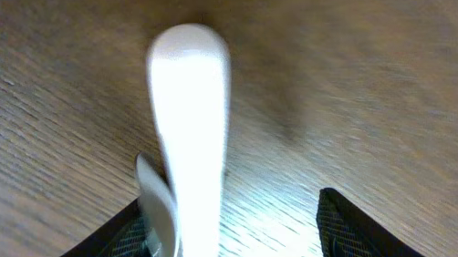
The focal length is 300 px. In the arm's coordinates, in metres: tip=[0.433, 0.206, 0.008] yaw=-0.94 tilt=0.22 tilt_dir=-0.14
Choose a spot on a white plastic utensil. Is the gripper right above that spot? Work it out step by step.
White plastic utensil: at (188, 54)
Spot straight below the gripper: (233, 178)
Error right in the image: about -0.015 m
Error up in the image: about 0.047 m
Image right, in the arm's axes = (cos(yaw), sin(yaw)) = (cos(-0.94), sin(-0.94)) = (0.590, -0.808)
Image up, in the arm's axes = (-sin(yaw), cos(yaw)) = (0.808, 0.590)
Move = error right * image right + error up * image up = -0.015 * (0.590, -0.808) + 0.047 * (0.808, 0.590) = (0.029, 0.040) m
Goal = tip + move = (0.433, 0.206) + (0.029, 0.040) = (0.462, 0.246) m
Length of the move = sqrt(0.029^2 + 0.040^2) = 0.049 m
Lined up (within 0.02 m)? 0.049 >= 0.02, so no
